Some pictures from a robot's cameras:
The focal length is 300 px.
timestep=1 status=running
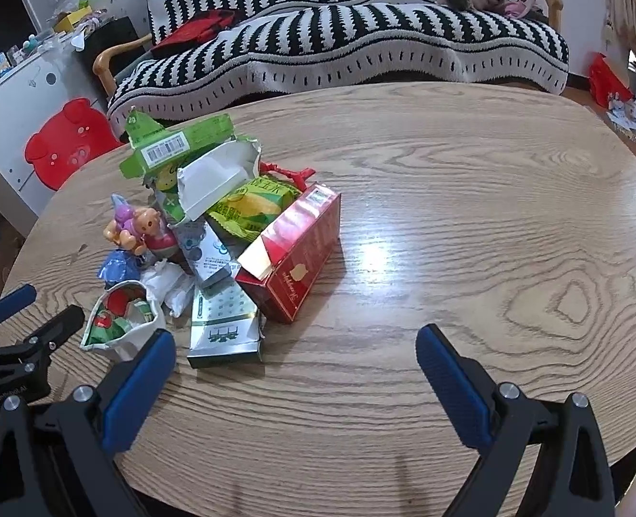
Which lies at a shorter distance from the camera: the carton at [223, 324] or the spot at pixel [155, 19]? The carton at [223, 324] is closer to the camera.
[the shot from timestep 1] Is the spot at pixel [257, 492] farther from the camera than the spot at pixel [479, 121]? No.
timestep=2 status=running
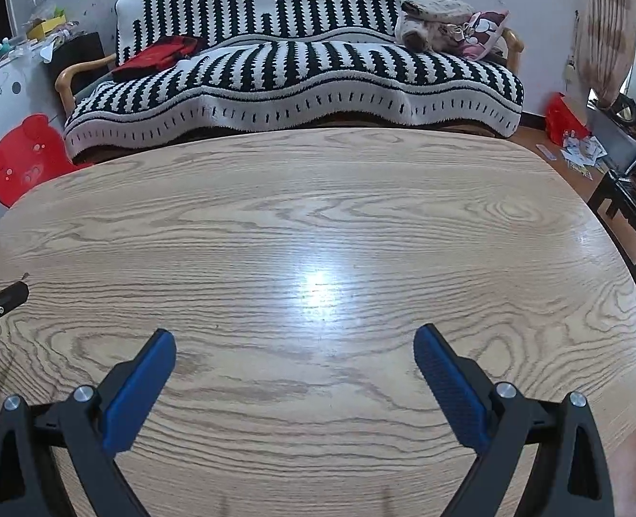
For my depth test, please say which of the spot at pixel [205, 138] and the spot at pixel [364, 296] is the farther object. The spot at pixel [205, 138] is the more distant one.
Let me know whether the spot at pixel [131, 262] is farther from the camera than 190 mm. Yes.
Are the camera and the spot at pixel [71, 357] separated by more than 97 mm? Yes.
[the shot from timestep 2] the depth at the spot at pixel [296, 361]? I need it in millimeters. Roughly 213 mm.
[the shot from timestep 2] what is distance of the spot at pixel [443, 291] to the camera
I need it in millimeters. Maybe 249 mm.
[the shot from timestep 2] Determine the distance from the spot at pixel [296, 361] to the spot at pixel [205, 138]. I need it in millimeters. About 785 mm apart.
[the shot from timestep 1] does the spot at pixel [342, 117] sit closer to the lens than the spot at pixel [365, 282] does No.
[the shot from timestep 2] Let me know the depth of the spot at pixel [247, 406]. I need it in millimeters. I'd estimate 189 mm.
